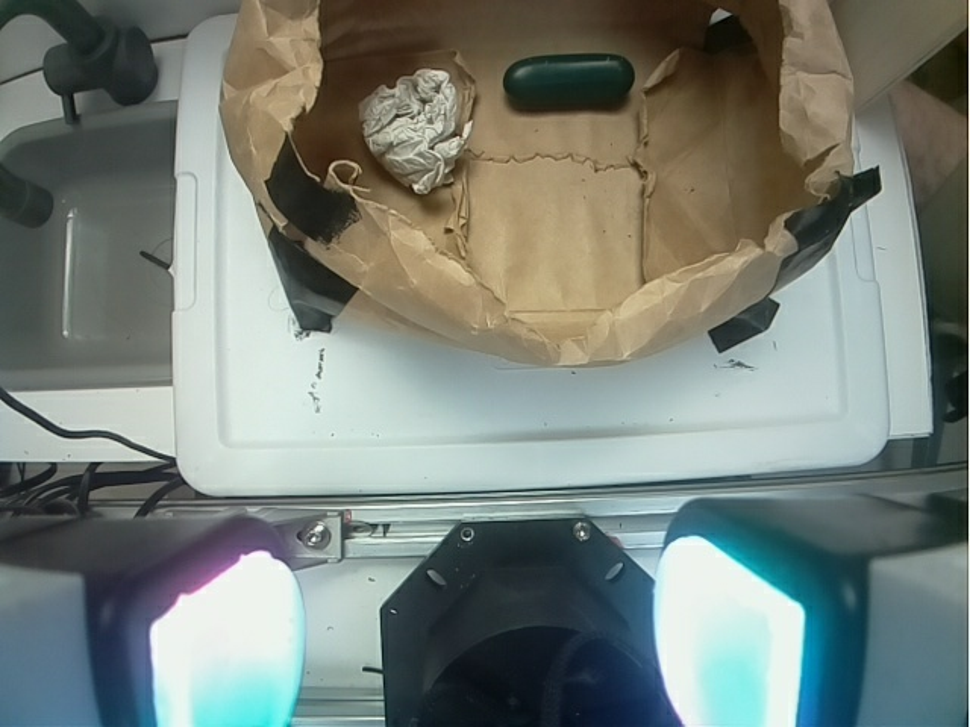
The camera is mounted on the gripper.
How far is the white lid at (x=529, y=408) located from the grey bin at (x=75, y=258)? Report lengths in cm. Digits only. 37.1
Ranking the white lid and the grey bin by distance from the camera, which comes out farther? grey bin
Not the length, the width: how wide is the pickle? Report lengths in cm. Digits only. 2.9
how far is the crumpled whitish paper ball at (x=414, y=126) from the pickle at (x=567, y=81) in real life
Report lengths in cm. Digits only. 9.5
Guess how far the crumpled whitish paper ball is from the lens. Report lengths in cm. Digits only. 25.6
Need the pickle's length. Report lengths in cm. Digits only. 7.4
